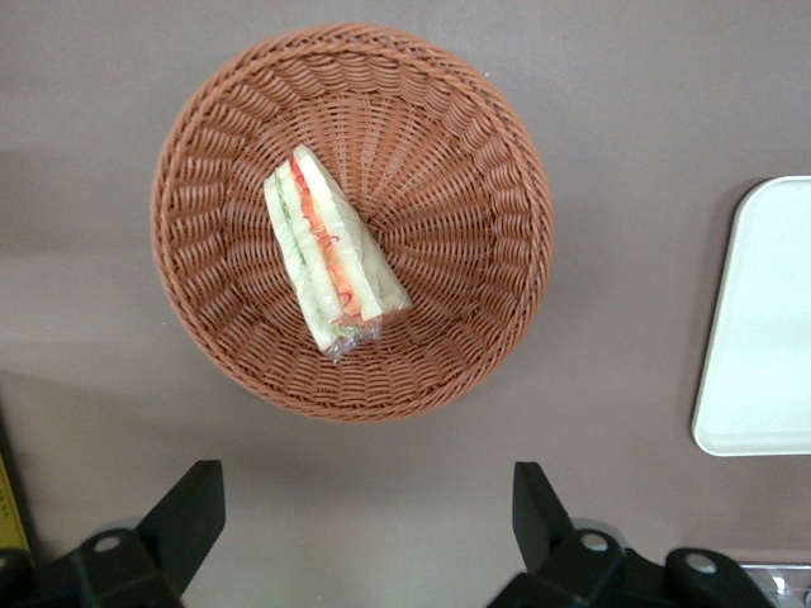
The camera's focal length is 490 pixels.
am I lined up on the sandwich at (x=332, y=252) to within 4 cm
[a] Yes [b] No
b
Is the basket at (x=488, y=152) on the left or right of the gripper as seen in the photo?
[a] right [b] left
a
How far above or below the gripper's pointing line is the basket at (x=488, y=152) in the wrist camera image?
[a] down: 13.3 cm [b] up: 13.3 cm
b
how far do I still have to push forward to be even with the sandwich at (x=332, y=252)
[a] 67.0 cm [b] 33.3 cm [c] 16.5 cm
c
